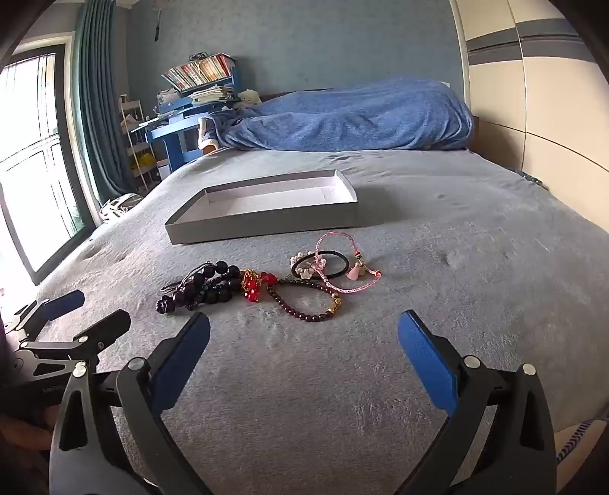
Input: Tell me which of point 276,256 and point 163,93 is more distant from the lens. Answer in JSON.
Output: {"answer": "point 163,93"}
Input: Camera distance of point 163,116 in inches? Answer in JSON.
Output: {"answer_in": 51.0}
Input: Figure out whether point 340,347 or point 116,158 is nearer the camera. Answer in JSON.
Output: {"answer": "point 340,347"}
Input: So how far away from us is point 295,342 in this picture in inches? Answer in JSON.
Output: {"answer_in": 6.8}
